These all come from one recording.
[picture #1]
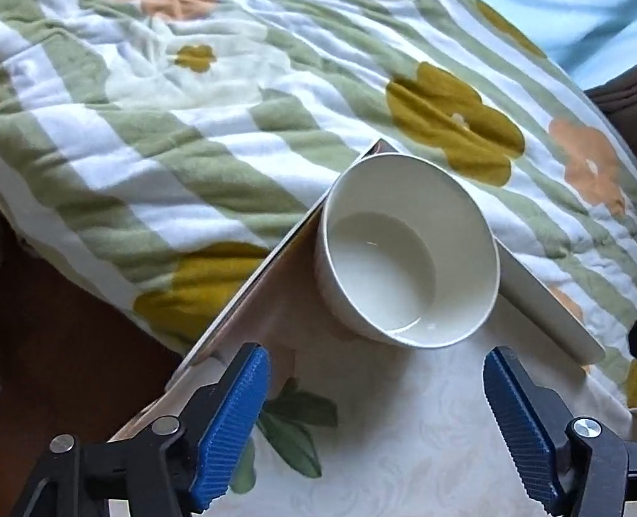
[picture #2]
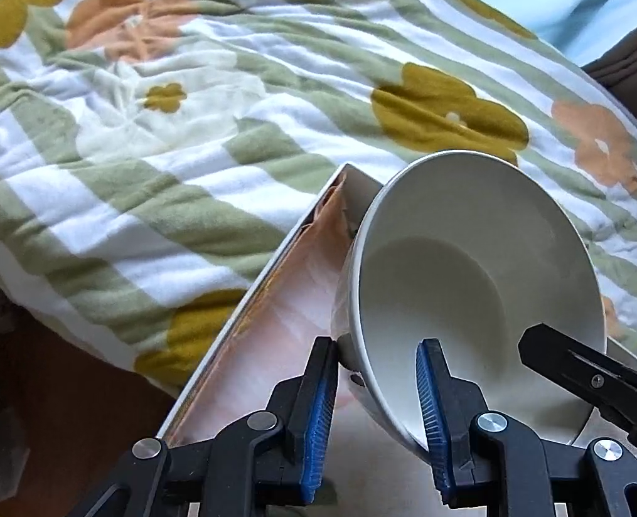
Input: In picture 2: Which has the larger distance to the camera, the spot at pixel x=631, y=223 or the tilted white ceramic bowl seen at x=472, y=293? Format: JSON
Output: {"result": "spot at pixel x=631, y=223"}
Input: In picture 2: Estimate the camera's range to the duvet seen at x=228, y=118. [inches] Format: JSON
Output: {"result_in": 18.9}
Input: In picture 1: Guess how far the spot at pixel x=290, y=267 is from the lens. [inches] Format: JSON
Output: {"result_in": 8.8}
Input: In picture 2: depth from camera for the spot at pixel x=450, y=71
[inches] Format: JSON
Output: {"result_in": 24.4}
